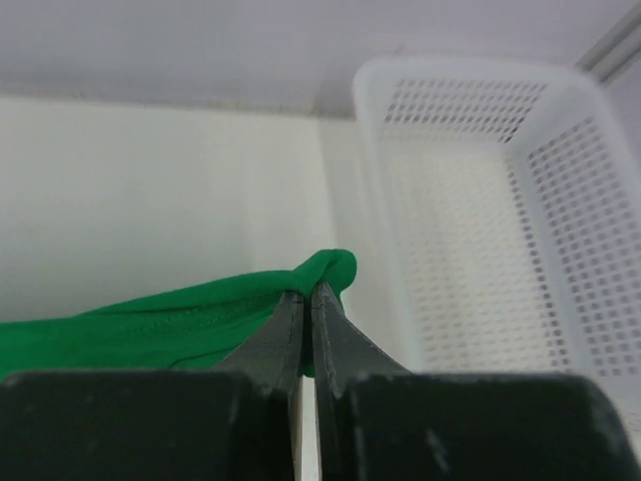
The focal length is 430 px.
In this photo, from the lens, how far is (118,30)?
0.374m

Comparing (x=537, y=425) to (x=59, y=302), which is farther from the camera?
(x=59, y=302)

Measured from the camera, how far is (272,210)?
1.474 feet

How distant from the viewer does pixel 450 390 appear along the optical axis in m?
0.033

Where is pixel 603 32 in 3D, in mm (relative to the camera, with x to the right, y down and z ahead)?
(292, -214, 447)

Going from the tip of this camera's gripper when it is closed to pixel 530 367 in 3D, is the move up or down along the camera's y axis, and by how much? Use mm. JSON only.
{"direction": "down", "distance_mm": 110}

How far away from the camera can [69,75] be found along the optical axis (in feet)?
1.347

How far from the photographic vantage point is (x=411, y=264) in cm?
45.4

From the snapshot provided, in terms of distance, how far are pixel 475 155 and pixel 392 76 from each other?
175 mm

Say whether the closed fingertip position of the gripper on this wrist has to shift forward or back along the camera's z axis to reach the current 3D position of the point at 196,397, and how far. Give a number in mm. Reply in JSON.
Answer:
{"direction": "back", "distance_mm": 117}

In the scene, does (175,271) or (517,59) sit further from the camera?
(517,59)

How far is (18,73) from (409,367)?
43.9 cm

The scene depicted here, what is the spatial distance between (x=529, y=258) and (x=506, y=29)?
240 millimetres

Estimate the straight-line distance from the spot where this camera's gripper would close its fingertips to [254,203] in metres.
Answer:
0.311

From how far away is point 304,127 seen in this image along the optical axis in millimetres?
499

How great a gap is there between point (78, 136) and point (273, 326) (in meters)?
0.430

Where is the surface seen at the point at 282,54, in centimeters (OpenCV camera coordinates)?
(-3.7, -18.0, 41.9)

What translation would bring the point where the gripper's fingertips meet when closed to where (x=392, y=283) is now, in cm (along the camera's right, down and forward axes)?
(6.0, 1.6, 19.3)

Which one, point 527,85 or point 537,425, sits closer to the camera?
point 537,425

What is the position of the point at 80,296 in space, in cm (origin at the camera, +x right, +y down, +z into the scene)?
(-21.3, 4.9, 37.9)

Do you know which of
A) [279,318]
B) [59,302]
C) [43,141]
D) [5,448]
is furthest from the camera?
[43,141]

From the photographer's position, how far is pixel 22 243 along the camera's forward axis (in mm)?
386

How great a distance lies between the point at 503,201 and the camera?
1.673 ft

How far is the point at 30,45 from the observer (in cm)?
37.7

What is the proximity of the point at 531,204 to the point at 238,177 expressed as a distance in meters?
0.333

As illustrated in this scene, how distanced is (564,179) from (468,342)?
0.203 m

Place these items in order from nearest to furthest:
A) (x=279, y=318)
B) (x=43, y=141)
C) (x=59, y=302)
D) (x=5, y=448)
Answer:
(x=5, y=448) < (x=279, y=318) < (x=59, y=302) < (x=43, y=141)
